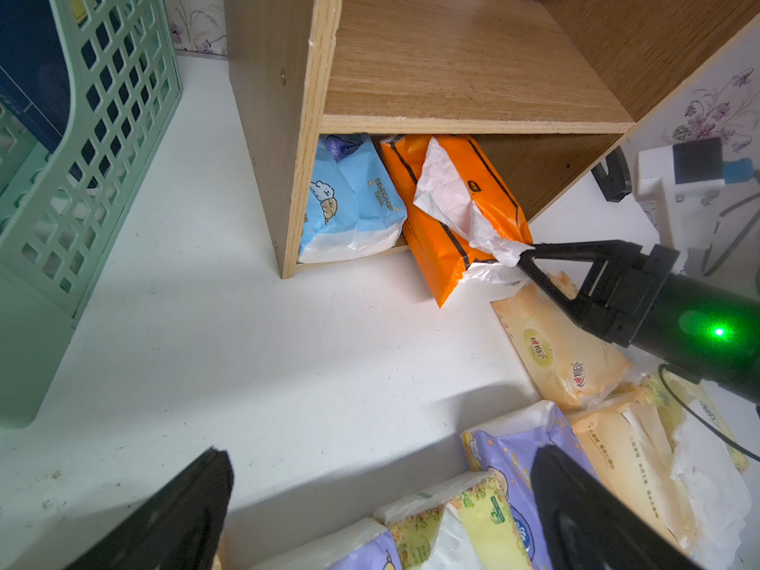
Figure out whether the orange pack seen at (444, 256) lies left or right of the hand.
Right
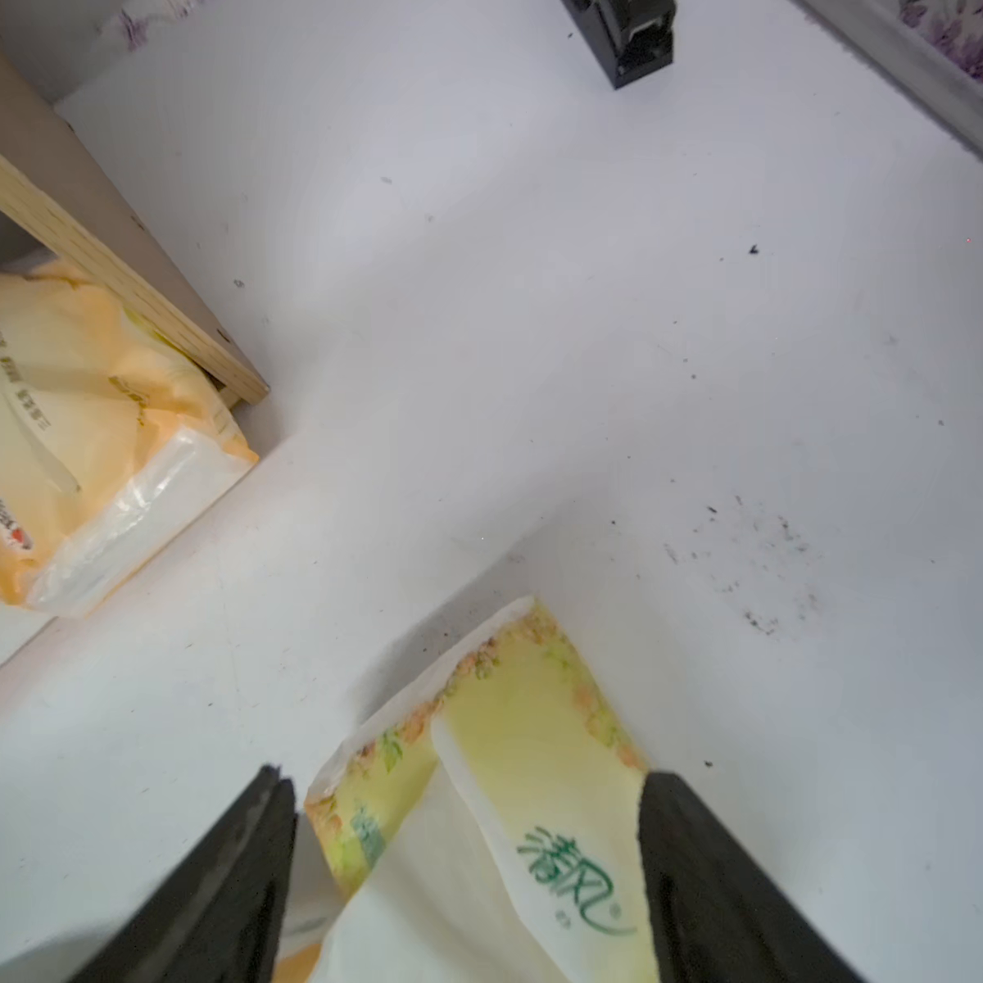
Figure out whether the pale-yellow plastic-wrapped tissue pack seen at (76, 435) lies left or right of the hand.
Left
